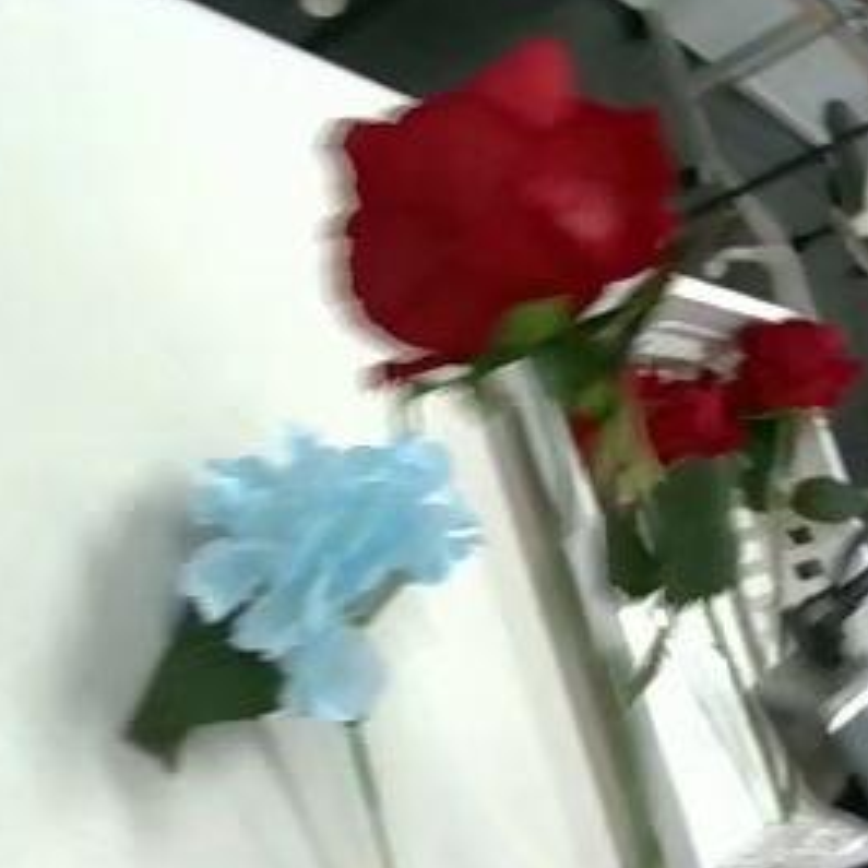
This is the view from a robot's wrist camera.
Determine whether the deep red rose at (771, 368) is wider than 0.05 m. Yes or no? Yes
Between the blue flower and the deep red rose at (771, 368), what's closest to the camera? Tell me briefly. That's the blue flower.
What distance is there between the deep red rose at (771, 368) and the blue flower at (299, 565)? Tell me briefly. It's about 0.509 m.
